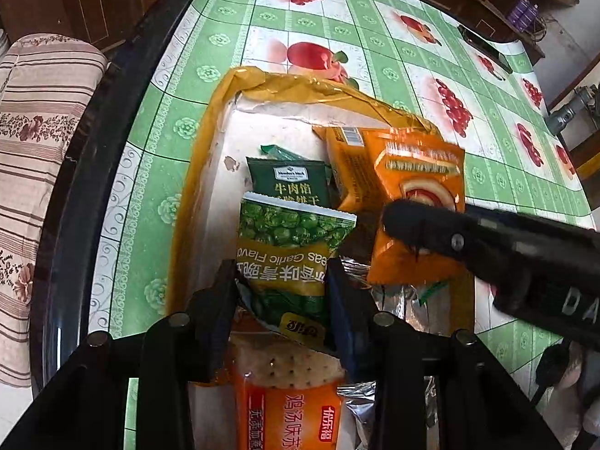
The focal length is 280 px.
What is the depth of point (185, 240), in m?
0.135
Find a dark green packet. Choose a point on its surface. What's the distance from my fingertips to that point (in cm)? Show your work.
Where the fingertips would meet: pixel (280, 266), depth ≈ 13.1 cm
Dark green packet: pixel (300, 181), depth ≈ 17.2 cm
Forward = object depth − fingertip depth = 17.2 − 13.1 = 4.1 cm
Right of the fingertips ≈ 1.2 cm
Down from the fingertips ≈ -4.2 cm
Straight-line distance = √(forward² + right² + down²) = √(4.1² + 1.2² + (-4.2)²) = 6.0 cm
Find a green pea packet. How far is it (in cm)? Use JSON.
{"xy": [285, 245], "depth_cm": 11.5}
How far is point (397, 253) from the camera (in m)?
0.122
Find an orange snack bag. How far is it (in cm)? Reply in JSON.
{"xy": [288, 401], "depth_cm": 11.2}
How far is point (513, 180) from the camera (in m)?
0.279
